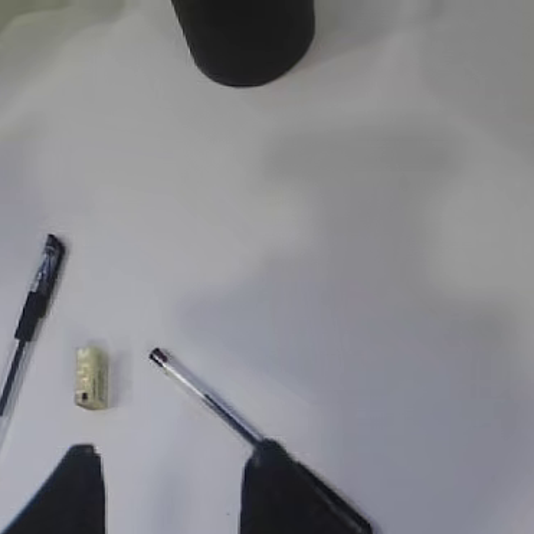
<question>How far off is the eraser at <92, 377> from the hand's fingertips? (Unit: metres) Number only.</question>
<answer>0.272</answer>
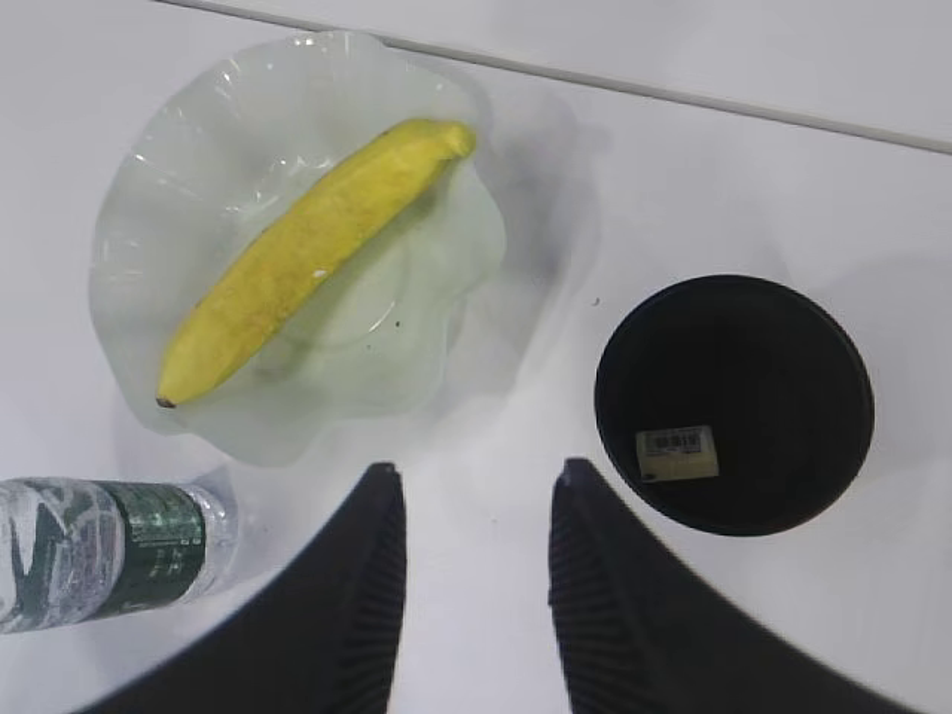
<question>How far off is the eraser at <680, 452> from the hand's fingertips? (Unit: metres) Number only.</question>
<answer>0.208</answer>
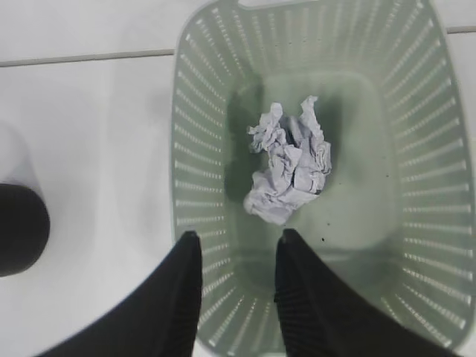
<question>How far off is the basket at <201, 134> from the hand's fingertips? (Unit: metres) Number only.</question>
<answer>0.144</answer>
